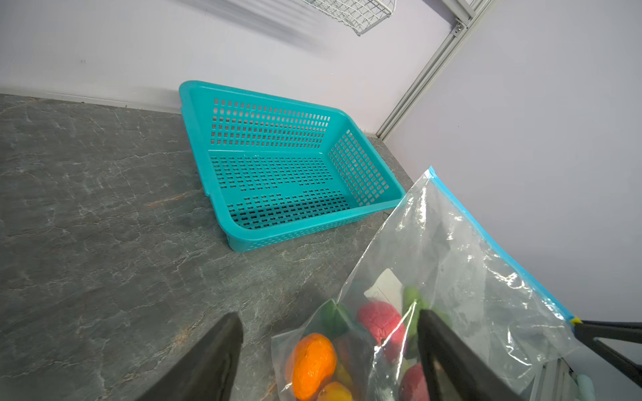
**What's the camera depth reading for the surface at (x=403, y=109) in centimeters?**
79.5 centimetres

**Which lies at a shorter distance from the camera: the surface at (x=533, y=225) or the surface at (x=260, y=76)?**
the surface at (x=260, y=76)

**Distance of the surface at (x=118, y=312) from the lens in centimeters?**
23.1 centimetres

**Depth estimate for the surface at (x=583, y=226), please. (Unit: centimeters)**
51.4 centimetres

**Find the distance between the surface at (x=298, y=177) and the camera. (Unit: centimeters)**
47.8 centimetres

**What's the straight distance from the surface at (x=298, y=177) over to the surface at (x=260, y=76) in centimeters?**
22.6 centimetres

